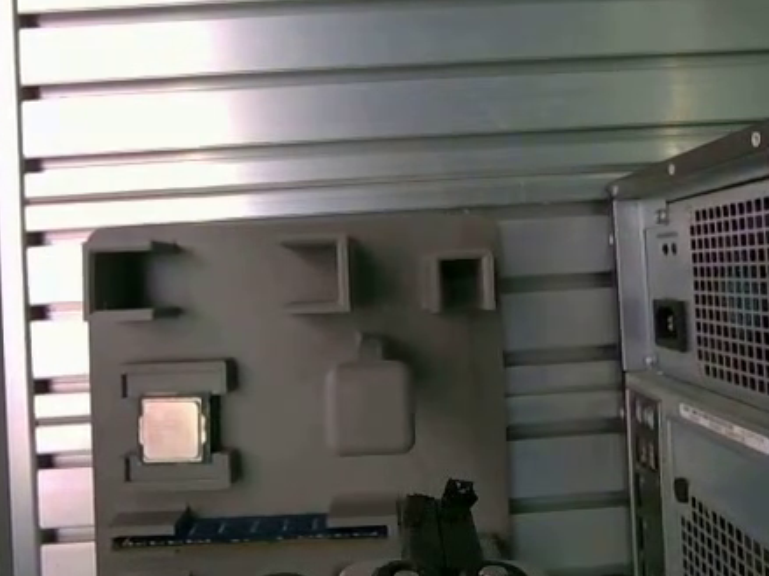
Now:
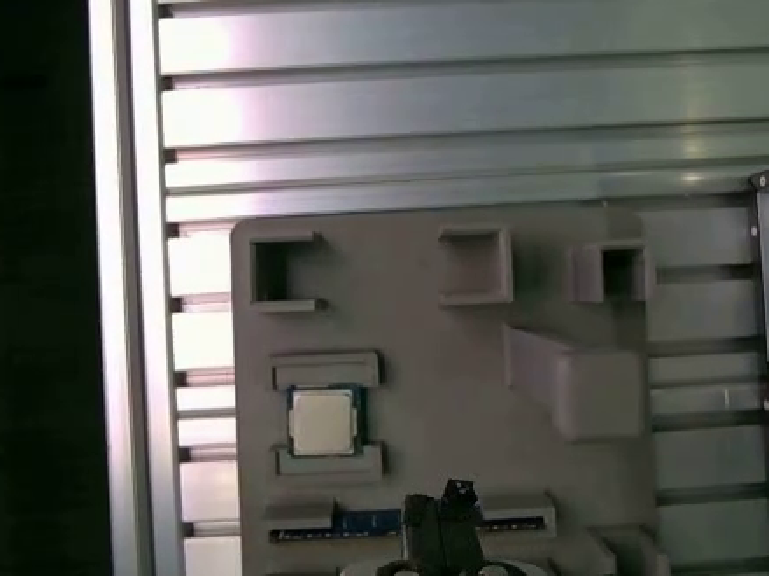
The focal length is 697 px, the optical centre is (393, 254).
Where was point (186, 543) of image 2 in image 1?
[43, 550]
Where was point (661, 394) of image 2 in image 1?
[519, 403]
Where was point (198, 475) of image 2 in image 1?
[60, 481]
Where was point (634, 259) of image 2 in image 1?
[478, 269]
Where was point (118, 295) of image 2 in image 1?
out of view
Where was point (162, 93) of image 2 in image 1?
[22, 103]
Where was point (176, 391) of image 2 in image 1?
[34, 398]
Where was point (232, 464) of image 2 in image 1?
[89, 471]
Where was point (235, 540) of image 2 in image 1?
[90, 546]
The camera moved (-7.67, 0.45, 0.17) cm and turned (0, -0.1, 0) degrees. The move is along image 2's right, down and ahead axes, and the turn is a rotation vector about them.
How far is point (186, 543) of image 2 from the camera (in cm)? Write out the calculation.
Same point in image 1: (43, 550)
Lens distortion: small
With the camera's turn undone = (43, 550) rotated by (0, 0.1, 0) degrees = (45, 550)
Shift in x = 45 − 186 = -141 px
Pixels from centre = 45 − 393 = -348 px
Depth = (focal length × move right − pixels from centre × move ahead) / shift = (697 × (-7.67) − (-348) × 0.17) / (-141) = (-5345.99 − (-59.16)) / (-141) = -5286.83 / (-141) = 37.5 cm
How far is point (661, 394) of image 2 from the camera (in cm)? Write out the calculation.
Same point in image 1: (519, 403)
Lens distortion: small
With the camera's turn undone = (519, 403) rotated by (0, 0.1, 0) degrees = (520, 403)
Shift in x = 520 − 661 = -141 px
Pixels from centre = 520 − 393 = 127 px
Depth = (focal length × move right − pixels from centre × move ahead) / shift = (697 × (-7.67) − 127 × 0.17) / (-141) = (-5345.99 − 21.59) / (-141) = -5367.58 / (-141) = 38.1 cm
